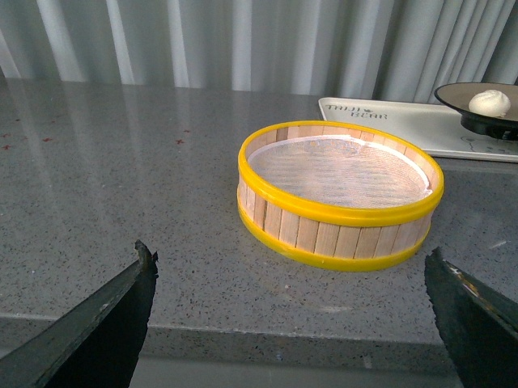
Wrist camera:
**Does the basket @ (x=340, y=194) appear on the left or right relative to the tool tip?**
right

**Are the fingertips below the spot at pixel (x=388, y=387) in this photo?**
no

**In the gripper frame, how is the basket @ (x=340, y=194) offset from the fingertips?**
right 8.4 cm; down 10.8 cm; forward 24.0 cm

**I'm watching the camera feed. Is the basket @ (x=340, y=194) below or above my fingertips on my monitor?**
above

